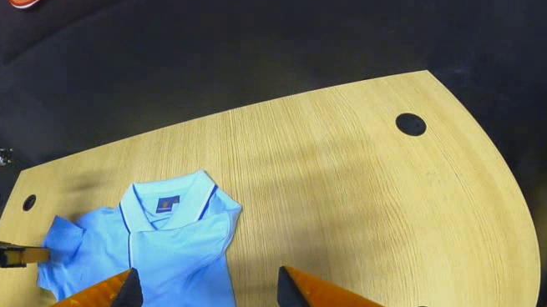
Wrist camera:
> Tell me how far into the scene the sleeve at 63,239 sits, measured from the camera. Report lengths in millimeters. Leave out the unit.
341
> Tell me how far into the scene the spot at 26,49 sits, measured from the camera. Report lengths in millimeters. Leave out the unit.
259
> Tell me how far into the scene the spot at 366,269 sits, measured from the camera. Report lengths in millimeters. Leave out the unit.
281
